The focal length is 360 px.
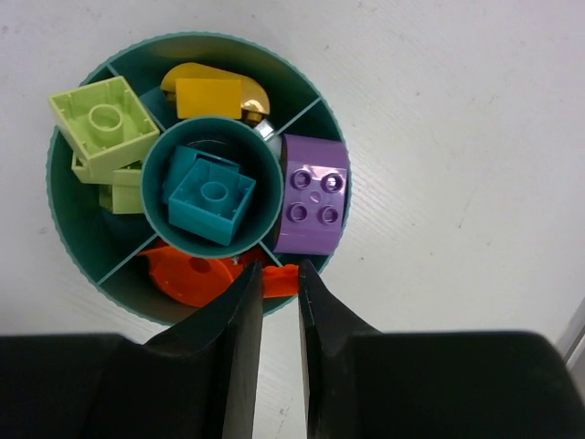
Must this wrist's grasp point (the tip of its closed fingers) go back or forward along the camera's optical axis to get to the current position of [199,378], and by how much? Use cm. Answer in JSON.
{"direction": "back", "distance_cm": 10.0}

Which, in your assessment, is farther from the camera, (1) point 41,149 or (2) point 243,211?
(1) point 41,149

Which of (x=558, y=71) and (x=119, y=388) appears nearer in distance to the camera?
(x=119, y=388)

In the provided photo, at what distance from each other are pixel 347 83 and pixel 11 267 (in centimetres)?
28.0

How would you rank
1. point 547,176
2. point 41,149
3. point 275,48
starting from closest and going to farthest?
1. point 41,149
2. point 275,48
3. point 547,176

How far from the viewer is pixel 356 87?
29.0cm

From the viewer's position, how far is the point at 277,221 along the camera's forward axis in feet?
0.596

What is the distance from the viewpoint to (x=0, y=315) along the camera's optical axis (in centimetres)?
24.7

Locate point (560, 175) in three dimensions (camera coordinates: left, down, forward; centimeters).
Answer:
(-26.1, -4.6, 35.0)

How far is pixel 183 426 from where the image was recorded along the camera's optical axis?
0.171 feet

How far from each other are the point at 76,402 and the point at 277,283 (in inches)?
4.81

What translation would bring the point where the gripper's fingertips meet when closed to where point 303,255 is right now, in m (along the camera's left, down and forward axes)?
(-0.010, -0.001, 0.050)

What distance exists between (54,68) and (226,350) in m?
0.259

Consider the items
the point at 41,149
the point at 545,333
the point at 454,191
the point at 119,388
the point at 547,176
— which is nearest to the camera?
the point at 119,388

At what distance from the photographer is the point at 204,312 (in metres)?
0.092

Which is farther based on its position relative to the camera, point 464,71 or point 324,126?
point 464,71

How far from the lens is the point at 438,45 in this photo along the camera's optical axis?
0.303 metres

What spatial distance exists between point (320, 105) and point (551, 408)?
180mm

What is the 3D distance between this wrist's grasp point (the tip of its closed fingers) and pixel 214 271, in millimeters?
69

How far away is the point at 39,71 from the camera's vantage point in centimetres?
23.6

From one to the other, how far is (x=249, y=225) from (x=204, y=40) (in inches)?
3.69

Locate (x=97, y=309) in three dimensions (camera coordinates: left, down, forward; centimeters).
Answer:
(14.4, 6.4, 26.2)

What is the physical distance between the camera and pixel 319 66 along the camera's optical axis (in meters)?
0.281

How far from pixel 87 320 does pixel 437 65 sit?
0.344m

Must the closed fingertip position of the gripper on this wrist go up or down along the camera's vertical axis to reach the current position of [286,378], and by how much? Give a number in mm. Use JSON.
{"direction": "down", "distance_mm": 113}

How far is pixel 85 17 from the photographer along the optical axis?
23.9 cm

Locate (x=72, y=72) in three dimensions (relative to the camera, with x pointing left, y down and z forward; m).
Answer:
(0.149, -0.101, 0.241)
